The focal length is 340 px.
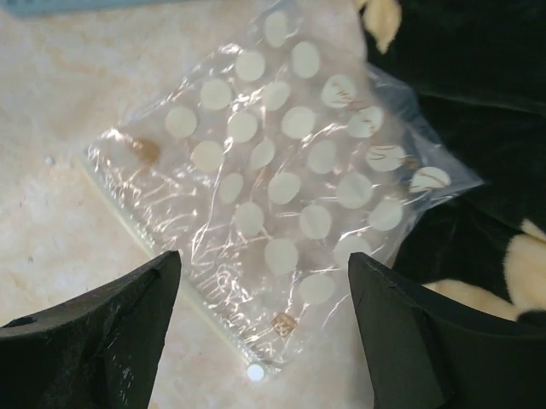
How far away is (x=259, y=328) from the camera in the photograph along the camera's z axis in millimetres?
312

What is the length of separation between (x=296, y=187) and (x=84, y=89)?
0.22 meters

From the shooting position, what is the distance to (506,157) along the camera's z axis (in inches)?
9.19

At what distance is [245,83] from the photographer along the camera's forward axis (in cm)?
32.7

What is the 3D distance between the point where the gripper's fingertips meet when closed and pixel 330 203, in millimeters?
131

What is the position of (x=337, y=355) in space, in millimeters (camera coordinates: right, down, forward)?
(62, 143, 319)

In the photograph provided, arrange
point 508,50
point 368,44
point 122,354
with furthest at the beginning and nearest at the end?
1. point 368,44
2. point 508,50
3. point 122,354

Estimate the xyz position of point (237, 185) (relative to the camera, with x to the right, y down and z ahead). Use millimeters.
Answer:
(-34, -21, 319)

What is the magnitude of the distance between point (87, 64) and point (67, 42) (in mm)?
28

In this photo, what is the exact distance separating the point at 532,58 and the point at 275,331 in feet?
0.94

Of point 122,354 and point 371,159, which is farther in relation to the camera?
point 371,159

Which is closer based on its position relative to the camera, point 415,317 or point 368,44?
point 415,317

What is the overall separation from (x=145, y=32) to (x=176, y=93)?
0.07 metres

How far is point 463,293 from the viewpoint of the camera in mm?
256

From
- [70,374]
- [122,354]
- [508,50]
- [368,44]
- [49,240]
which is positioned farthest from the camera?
[368,44]

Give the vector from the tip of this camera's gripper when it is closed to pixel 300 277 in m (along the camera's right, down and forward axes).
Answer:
(0.027, 0.039, 0.135)

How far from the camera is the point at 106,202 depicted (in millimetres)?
305

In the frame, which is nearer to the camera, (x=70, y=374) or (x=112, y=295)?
(x=70, y=374)

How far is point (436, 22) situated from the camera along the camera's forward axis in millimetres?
268

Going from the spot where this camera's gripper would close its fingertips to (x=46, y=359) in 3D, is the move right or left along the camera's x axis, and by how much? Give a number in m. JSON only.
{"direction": "left", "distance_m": 0.036}

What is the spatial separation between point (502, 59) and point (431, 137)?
2.94 inches

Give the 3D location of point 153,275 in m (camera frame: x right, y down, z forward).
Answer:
(-0.040, 0.023, 0.112)

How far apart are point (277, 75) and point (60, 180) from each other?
22.2 centimetres

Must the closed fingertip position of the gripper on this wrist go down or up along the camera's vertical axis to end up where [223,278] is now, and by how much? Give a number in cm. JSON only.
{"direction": "down", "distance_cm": 4.6}

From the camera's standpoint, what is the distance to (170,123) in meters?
0.32

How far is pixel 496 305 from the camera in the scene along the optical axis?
23.4 centimetres

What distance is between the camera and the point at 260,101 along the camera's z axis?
1.060ft
